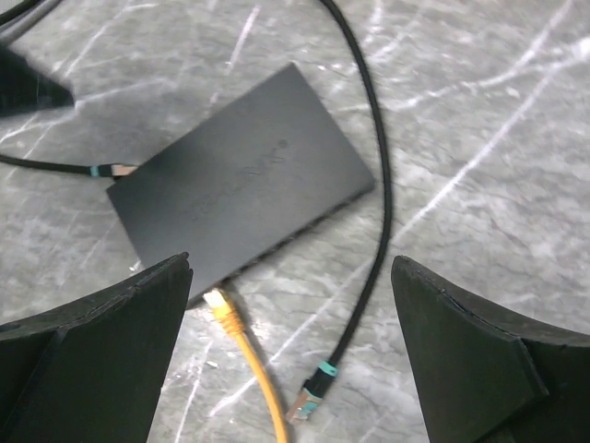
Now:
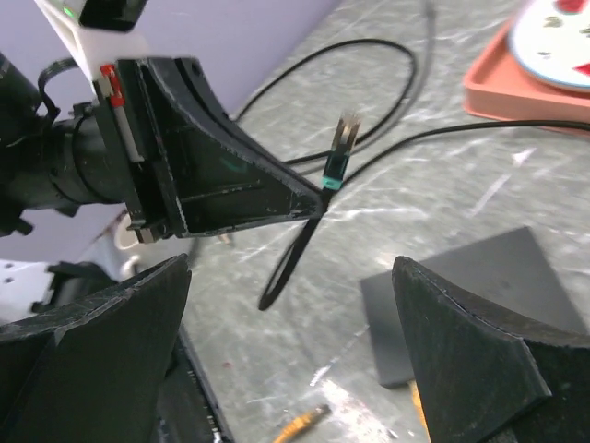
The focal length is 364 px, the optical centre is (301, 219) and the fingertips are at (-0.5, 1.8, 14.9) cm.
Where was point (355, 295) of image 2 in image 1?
[114, 220]
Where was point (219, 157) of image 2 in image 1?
out of view
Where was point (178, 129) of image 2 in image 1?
out of view
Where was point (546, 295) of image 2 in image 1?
[328, 146]
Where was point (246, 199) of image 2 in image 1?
out of view
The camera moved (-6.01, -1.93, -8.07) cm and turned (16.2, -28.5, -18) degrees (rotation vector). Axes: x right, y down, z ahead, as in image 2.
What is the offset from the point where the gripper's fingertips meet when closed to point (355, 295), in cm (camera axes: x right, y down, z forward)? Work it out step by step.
Match in image 1: (114, 220)
Lens distortion: small
Corrected for the turn = (114, 220) rotated by (-16.2, 28.5, 18) degrees = (298, 294)
Parallax in x = 298 - 355 = -57 px
Pixels from centre = 298 - 301 = -3 px
Depth = (focal length * move right - pixels from centre * move ahead) / parallax = (364 * (-6.01) - (-3) * (-8.07)) / (-57) = (-2187.64 - 24.21) / (-57) = -2211.85 / (-57) = 38.8 cm
Right of the camera = (x - centre x) * depth / focal length = (355 - 301) * 38.8 / 364 = 5.8 cm
Down from the camera = (y - centre y) * depth / focal length = (295 - 219) * 38.8 / 364 = 8.1 cm
Offset = (right, down, depth) - fingertips = (5.8, 8.1, 38.8) - (-0.5, 1.8, 14.9) = (6.3, 6.3, 23.9) cm
Would closing now pinch that exact spot? no
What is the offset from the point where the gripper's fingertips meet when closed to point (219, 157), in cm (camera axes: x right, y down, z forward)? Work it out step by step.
Match in image 1: out of view, so can't triangulate
Depth: about 20.4 cm
Right of the camera = (x - centre x) * depth / focal length = (219 - 301) * 20.4 / 364 = -4.6 cm
Down from the camera = (y - centre y) * depth / focal length = (157 - 219) * 20.4 / 364 = -3.5 cm
Offset = (right, down, depth) - fingertips = (-4.6, -3.5, 20.4) - (-0.5, 1.8, 14.9) = (-4.1, -5.3, 5.5) cm
Would closing now pinch that exact spot? no
